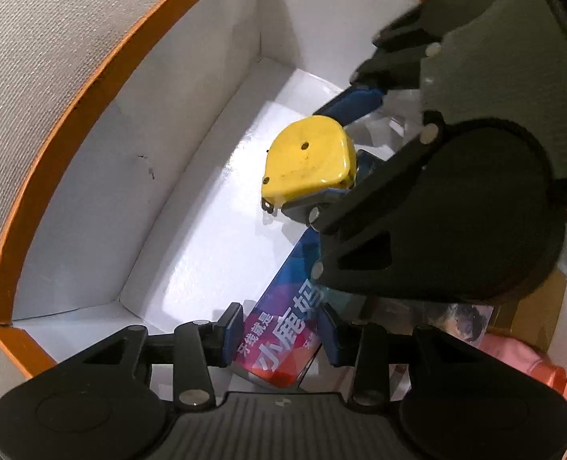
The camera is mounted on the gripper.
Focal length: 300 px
[request] What distance separates the colourful pack located at <282, 333> from the camera?
[reply] 13 cm
[request] Point <175, 59> and point <397, 179>: which is further from the camera?
[reply] point <175, 59>
[request] Which is the more faraway one, point <510, 249> or point <302, 23>?
[reply] point <302, 23>
[request] quick q: point <73, 205> under 20 cm from the cam? (yes/no)
[reply] yes
[request] Point <383, 81> and point <278, 42>: which one is nearer to the camera?
[reply] point <383, 81>
[request] If you measured straight from point <278, 42> to the colourful pack located at <282, 333> with a ruler, what would you get?
[reply] 16 cm
